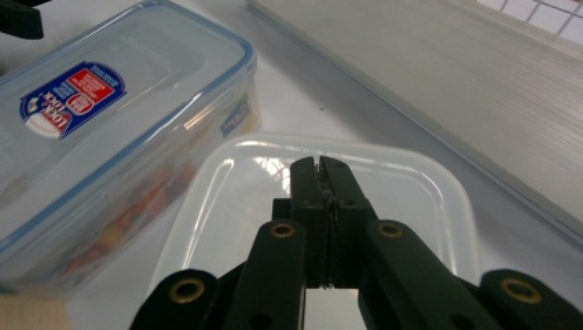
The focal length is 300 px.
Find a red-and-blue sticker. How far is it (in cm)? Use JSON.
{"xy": [65, 102], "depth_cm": 17.9}
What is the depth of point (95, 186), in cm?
15.2
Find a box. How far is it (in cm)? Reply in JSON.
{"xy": [80, 138], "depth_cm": 16.6}
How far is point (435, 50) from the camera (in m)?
0.25
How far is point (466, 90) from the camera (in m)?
0.23
